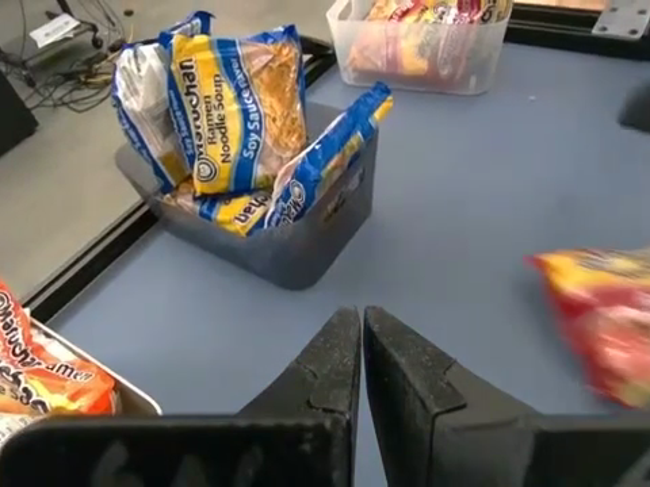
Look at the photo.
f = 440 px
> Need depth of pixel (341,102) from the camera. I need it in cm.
52.0 centimeters
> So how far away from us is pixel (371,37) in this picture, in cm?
49.4 centimeters
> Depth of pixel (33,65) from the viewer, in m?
2.804 meters
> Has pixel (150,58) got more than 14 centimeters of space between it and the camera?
yes
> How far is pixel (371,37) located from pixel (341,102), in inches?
3.0 inches
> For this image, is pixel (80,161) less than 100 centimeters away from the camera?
no
